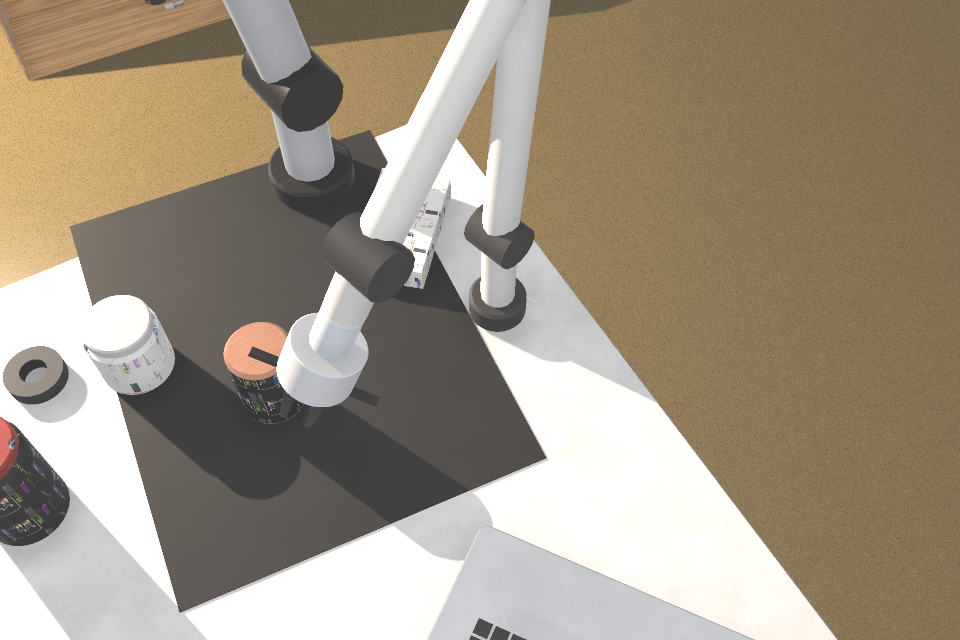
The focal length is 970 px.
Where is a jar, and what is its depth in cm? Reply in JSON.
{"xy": [127, 344], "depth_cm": 107.6}
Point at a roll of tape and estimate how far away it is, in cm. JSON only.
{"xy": [41, 386], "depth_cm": 113.6}
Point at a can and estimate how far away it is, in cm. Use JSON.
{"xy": [257, 374], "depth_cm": 103.8}
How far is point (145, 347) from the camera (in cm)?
109.4
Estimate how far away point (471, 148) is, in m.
2.340
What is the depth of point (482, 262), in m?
1.120
